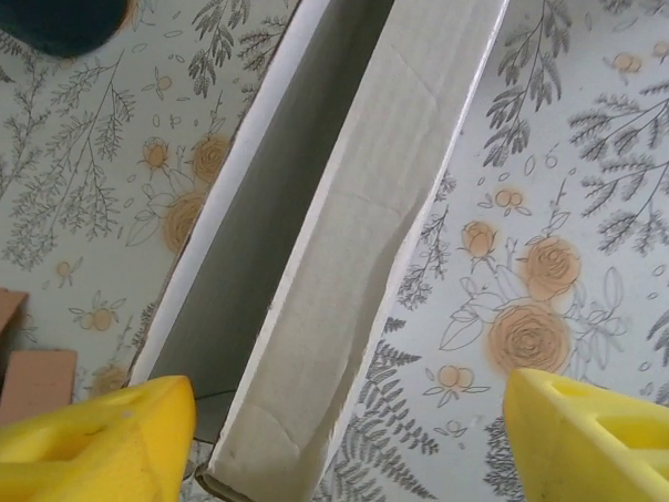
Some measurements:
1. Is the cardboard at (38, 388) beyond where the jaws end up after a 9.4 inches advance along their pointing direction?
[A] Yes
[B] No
[B]
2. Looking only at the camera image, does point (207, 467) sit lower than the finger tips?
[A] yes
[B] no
[A]
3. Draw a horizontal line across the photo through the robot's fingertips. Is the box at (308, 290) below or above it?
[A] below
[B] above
[B]
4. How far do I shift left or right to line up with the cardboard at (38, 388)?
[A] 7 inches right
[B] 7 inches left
[B]
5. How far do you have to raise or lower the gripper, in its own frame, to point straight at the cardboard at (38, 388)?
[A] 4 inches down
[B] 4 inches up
[A]
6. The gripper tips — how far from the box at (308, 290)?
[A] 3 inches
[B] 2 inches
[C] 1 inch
[C]
